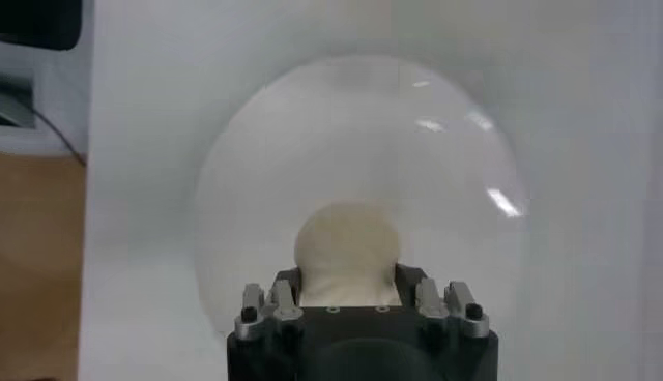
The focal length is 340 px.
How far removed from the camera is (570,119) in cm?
36.8

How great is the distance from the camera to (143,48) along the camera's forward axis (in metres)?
0.28

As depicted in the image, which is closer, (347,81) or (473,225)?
(347,81)

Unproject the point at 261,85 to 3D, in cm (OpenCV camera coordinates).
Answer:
(-6.5, -9.9, 30.4)

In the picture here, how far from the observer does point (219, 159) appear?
0.29 metres

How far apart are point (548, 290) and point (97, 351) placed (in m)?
0.44

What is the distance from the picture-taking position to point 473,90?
1.130ft

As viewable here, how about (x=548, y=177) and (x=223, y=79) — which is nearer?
(x=223, y=79)

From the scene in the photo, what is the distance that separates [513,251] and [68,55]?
89.1cm

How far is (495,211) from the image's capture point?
0.34 m

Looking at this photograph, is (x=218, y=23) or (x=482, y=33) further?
(x=482, y=33)

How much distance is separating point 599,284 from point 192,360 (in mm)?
439

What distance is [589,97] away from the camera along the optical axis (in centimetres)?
37.2

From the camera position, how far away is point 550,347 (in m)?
0.38

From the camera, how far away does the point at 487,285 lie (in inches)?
13.66

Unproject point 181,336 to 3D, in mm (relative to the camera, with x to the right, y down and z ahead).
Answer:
(-134, 123, 297)

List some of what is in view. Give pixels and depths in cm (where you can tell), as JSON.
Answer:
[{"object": "bun", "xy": [347, 246]}, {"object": "plate", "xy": [260, 186], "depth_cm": 30.0}]

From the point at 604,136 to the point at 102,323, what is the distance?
53.6 centimetres
